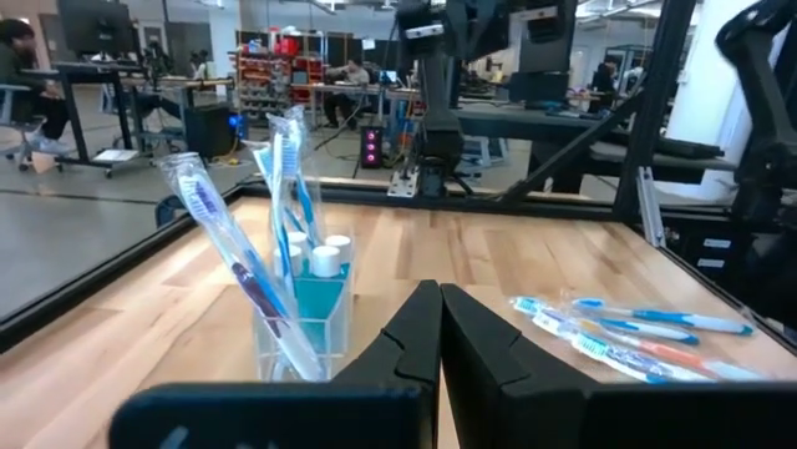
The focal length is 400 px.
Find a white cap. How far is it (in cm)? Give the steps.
Pixel: (325, 253)
Endpoints: (326, 246), (326, 277)
Apparent span = 277 - 246 = 31 px
Real span ≈ 2.7 cm
Distance = focal length · real span / apparent span = 400 · 2.7 / 31 = 34.8 cm
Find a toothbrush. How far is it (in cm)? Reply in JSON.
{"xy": [690, 319], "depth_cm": 45.2}
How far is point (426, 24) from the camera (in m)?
0.469
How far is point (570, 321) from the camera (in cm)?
44.9
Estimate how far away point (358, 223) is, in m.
0.693
